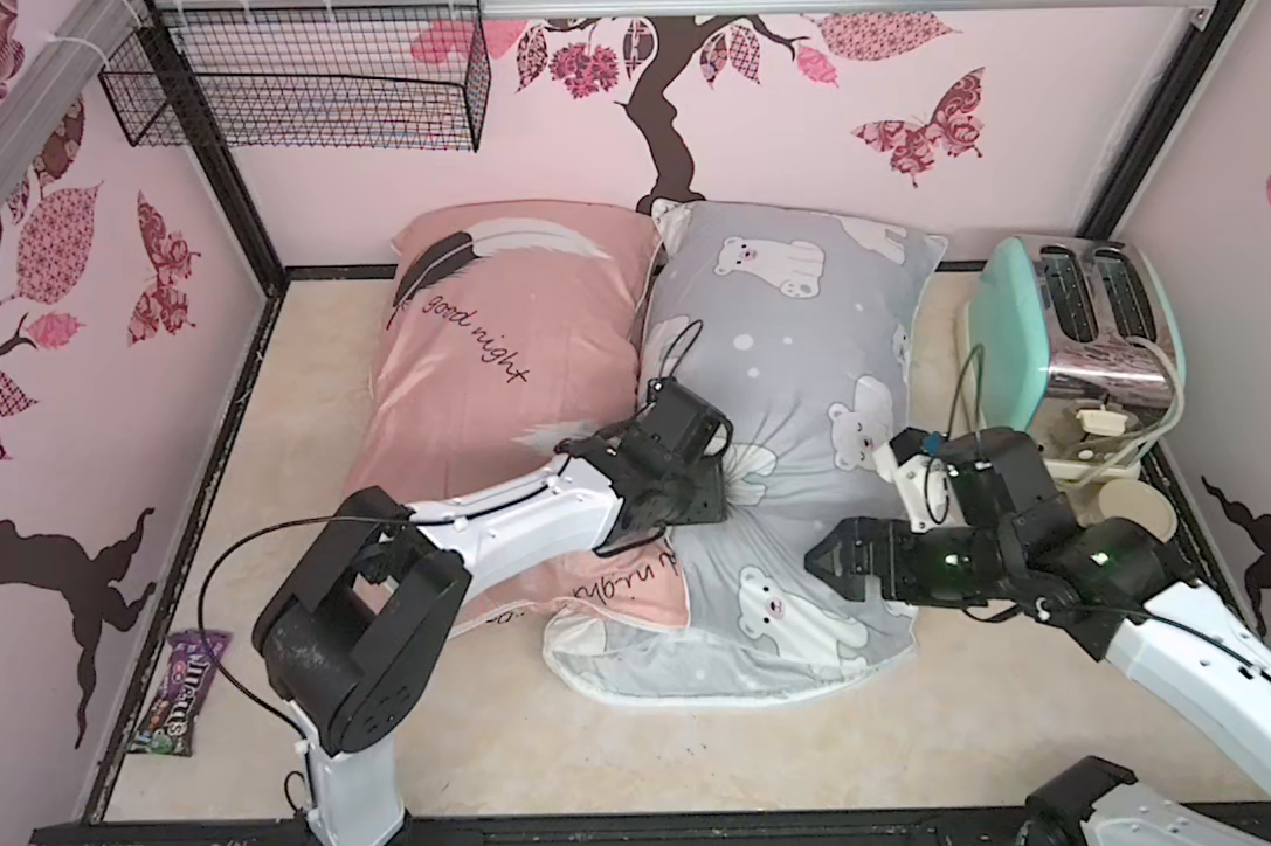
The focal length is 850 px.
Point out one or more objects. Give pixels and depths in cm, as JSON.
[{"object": "black wire basket", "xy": [375, 81], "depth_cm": 81.9}]
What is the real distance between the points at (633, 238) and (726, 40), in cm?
28.3
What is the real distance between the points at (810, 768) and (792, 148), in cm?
75.6
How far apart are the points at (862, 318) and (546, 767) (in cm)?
59.4
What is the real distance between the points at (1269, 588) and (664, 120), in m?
0.877
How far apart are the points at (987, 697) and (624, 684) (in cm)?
36.6
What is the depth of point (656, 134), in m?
1.130
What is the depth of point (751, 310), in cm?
100.8
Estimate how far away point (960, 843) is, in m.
0.764
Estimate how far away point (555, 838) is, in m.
0.784
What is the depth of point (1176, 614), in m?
0.512
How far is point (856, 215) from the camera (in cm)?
115.1
